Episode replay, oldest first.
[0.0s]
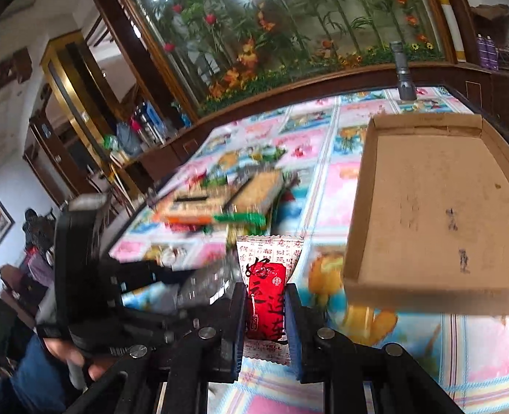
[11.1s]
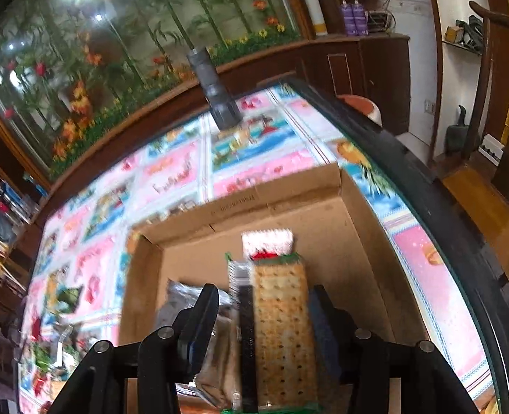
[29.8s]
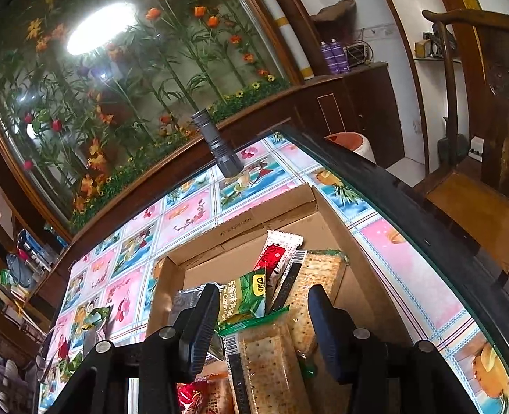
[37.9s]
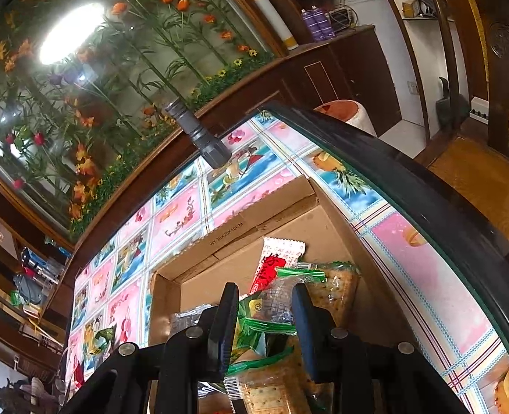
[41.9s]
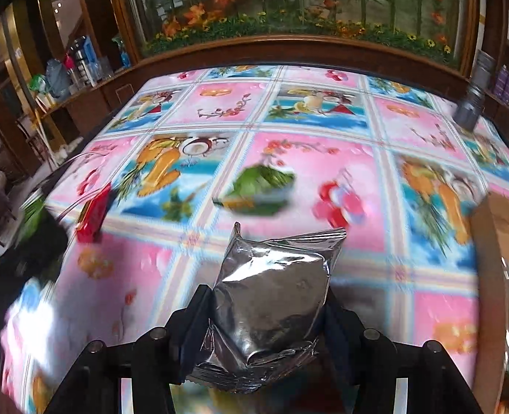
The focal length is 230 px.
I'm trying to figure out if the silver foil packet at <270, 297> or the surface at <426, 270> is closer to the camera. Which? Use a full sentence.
Of the silver foil packet at <270, 297> and the surface at <426, 270>, nearest the camera position is the silver foil packet at <270, 297>.
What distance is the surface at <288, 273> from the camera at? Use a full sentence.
The surface at <288, 273> has a depth from the camera of 102 mm.
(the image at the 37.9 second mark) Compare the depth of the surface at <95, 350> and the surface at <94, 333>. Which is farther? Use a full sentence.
As for the surface at <95, 350> and the surface at <94, 333>, the farther away is the surface at <94, 333>.
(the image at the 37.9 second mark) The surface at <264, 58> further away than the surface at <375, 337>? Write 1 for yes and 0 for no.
1
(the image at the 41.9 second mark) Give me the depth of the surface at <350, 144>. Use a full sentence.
The distance between the camera and the surface at <350, 144> comes out to 210 mm.
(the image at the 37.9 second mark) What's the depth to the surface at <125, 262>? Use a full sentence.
In camera coordinates, the surface at <125, 262> has a depth of 415 mm.
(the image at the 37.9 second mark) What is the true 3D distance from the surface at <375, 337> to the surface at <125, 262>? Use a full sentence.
The actual distance between the surface at <375, 337> and the surface at <125, 262> is close to 467 mm.
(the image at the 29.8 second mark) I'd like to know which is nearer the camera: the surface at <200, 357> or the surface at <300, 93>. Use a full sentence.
In the depth comparison of the surface at <200, 357> and the surface at <300, 93>, the closer one is the surface at <200, 357>.
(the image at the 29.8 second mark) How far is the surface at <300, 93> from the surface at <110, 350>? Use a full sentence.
The Euclidean distance from the surface at <300, 93> to the surface at <110, 350> measures 1381 mm.
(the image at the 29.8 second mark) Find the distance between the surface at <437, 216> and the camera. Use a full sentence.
The camera sees the surface at <437, 216> at a depth of 173 mm.
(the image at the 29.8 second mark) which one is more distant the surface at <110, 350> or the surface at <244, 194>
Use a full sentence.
Of the pair the surface at <110, 350> and the surface at <244, 194>, the one farther out is the surface at <244, 194>.
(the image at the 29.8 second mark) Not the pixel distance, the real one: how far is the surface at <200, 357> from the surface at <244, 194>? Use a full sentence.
The direct distance between the surface at <200, 357> and the surface at <244, 194> works out to 325 mm.
